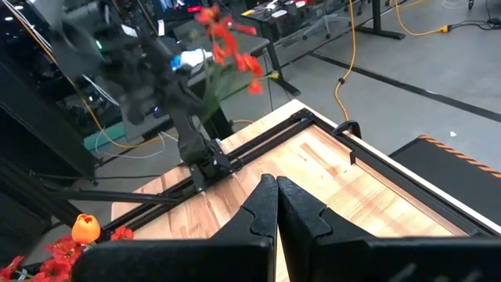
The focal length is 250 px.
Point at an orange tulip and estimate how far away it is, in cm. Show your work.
Position in the image: (86, 230)
Edges: (83, 243), (89, 215)
Size in pixels = sqrt((89 - 83)**2 + (243 - 215)**2) = 29 px
Physical size ~ 3.8 cm
Depth = focal length * physical size / size in pixels = 250 * 3.8 / 29 = 32.8 cm
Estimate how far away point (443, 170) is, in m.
1.526
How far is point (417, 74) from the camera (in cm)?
232.2
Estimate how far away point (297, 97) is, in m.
2.702
